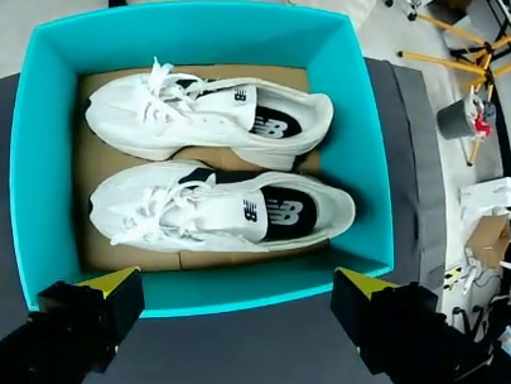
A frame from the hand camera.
To widen the gap between the black insole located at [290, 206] and the shoe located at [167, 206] by moving only the black insole, should it be shoved right or left in the image?
right
If the photo were cut vertically halfway between the shoe and the black insole, would the black insole be on the right or left piece?
right
Rotate this image 180 degrees: would the black insole then appear lower than the shoebox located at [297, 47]?
no
